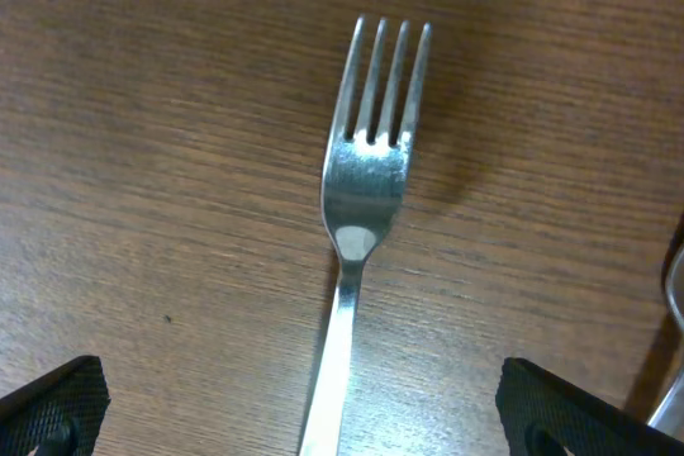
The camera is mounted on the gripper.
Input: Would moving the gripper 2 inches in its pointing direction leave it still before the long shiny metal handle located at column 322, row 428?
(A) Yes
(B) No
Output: B
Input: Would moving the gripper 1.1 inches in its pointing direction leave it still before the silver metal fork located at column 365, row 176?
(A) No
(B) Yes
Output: B
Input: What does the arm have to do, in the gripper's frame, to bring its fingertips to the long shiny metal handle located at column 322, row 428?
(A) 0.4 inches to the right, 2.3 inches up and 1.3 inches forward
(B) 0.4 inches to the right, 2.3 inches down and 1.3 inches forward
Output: B
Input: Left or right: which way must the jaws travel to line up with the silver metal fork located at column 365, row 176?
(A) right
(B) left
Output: A
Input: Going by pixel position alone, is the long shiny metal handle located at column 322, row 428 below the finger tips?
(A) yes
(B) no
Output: A
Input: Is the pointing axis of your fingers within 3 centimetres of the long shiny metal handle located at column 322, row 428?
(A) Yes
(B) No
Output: B
